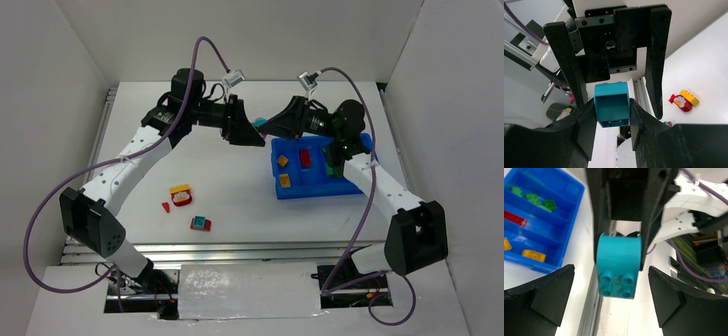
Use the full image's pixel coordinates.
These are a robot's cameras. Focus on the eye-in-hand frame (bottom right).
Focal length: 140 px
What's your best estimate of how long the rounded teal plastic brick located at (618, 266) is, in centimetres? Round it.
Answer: The object referred to as the rounded teal plastic brick located at (618, 266) is roughly 5 centimetres long.
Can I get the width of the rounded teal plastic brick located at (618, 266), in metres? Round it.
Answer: The breadth of the rounded teal plastic brick located at (618, 266) is about 0.03 metres.
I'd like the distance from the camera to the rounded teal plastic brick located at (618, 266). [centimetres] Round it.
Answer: In this image, the depth of the rounded teal plastic brick located at (618, 266) is roughly 10 centimetres.
